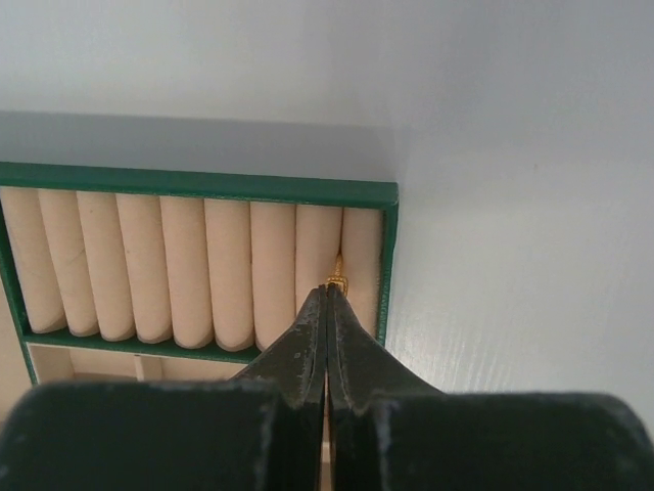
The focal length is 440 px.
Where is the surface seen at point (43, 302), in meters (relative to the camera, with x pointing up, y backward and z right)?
(-0.023, -0.176, -0.113)

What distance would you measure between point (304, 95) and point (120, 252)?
89 millimetres

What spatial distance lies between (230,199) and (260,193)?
10mm

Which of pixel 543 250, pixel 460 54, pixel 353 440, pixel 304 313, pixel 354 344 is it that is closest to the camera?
pixel 353 440

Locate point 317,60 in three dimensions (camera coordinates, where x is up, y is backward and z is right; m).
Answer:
(0.062, -0.148, -0.003)

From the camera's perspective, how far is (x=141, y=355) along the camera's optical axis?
0.581 feet

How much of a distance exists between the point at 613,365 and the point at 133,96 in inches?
8.46

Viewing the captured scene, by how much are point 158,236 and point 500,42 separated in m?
0.133

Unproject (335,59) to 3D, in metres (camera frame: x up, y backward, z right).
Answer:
(0.062, -0.147, 0.003)

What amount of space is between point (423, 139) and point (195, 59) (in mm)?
84

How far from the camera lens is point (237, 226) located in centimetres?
15.5

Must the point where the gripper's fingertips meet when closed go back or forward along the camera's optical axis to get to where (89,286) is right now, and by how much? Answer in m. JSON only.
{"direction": "forward", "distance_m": 0.023}

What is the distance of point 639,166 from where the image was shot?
14.7 cm

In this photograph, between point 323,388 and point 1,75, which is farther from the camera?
point 1,75

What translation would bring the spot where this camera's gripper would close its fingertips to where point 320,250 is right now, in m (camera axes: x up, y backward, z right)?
(0.015, -0.004, -0.002)

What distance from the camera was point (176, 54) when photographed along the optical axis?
0.153 m

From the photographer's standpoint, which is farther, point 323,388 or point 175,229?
point 175,229

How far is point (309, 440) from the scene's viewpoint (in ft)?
0.156

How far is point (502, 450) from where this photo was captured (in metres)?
0.030

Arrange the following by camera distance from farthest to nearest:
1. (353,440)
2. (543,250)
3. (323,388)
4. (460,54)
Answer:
(543,250) > (460,54) > (323,388) > (353,440)

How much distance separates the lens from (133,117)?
0.163 meters

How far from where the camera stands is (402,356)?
0.188 metres

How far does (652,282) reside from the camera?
16.2 centimetres

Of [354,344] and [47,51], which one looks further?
[47,51]

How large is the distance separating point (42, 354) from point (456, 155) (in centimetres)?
18.7

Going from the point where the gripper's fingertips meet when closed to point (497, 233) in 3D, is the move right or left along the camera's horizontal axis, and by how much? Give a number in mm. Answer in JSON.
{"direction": "right", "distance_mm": 63}

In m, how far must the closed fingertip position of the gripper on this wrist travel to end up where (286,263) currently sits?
0.020
